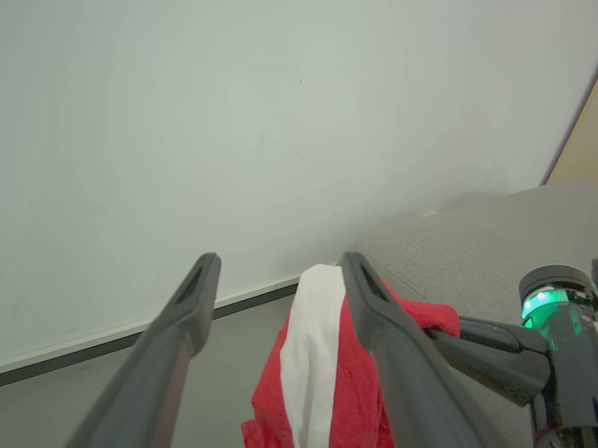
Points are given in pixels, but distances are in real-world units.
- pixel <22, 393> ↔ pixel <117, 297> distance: 0.285 m
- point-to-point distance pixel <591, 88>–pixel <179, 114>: 1.738 m
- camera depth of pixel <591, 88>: 1.372 m
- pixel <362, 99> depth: 0.760 m
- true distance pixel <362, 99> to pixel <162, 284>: 0.653 m
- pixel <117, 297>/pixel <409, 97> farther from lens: pixel <409, 97>
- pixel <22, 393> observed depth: 0.572 m
